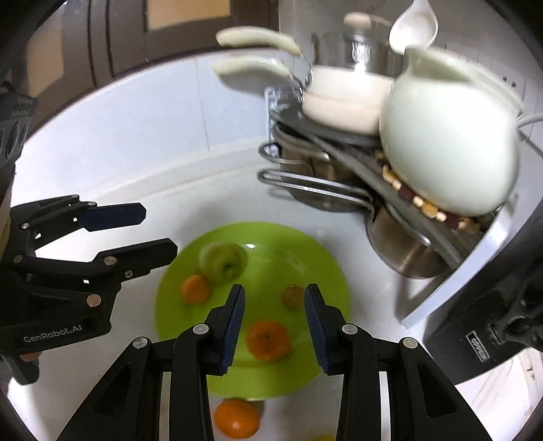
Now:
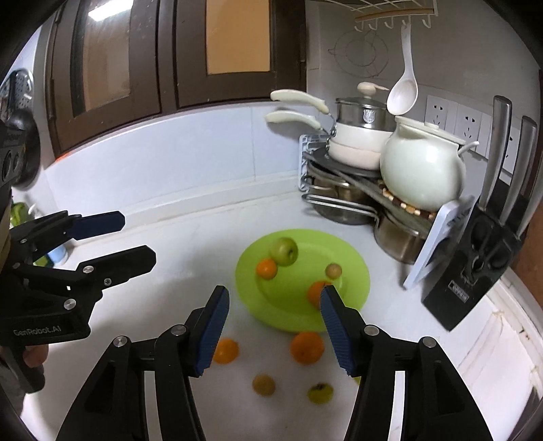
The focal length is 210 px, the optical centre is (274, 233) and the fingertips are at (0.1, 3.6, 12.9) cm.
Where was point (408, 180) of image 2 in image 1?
[429, 156]
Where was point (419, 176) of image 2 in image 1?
[450, 151]
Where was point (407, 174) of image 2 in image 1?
[429, 144]
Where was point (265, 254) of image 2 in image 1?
[192, 270]
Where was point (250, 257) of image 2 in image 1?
[179, 270]
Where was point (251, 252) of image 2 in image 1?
[182, 263]
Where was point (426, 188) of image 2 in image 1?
[461, 174]
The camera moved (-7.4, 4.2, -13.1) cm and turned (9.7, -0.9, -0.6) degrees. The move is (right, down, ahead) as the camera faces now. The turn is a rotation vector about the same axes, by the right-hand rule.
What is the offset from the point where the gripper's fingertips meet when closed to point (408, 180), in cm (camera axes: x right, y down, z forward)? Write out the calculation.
In image 1: (429, 156)
Lens distortion: too large to triangulate
Depth ≈ 25.4 cm
Right of the camera ≈ 19.4 cm
Down from the camera ≈ -7.6 cm
From the fingertips = (right, down, depth) - fingertips = (19.4, -7.6, 25.4) - (0.1, 3.6, 12.9) = (19.3, -11.2, 12.5) cm
Would the fingertips close on that exact spot? no
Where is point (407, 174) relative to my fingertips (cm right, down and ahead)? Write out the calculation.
In image 1: (429, 144)
Lens distortion: too large to triangulate
Depth ≈ 25.1 cm
Right of the camera ≈ 19.2 cm
Down from the camera ≈ -8.5 cm
From the fingertips = (right, down, depth) - fingertips = (19.2, -8.5, 25.1) - (0.1, 3.6, 12.9) = (19.1, -12.1, 12.2) cm
Would the fingertips close on that exact spot? no
